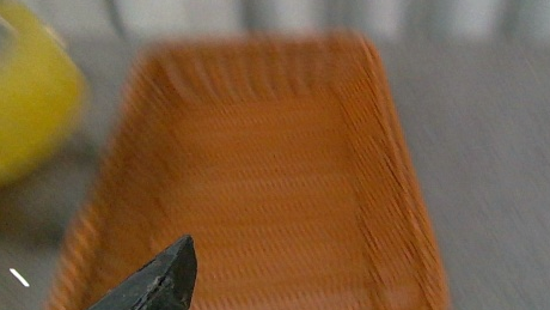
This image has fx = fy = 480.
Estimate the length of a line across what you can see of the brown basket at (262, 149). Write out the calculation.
Physical size ≈ 25.8 cm
Edges: (78, 217), (419, 192)
Apparent size = sqrt((419 - 78)^2 + (217 - 192)^2) = 342 px
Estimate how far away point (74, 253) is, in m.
0.32
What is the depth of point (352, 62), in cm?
54.0
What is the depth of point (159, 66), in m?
0.50
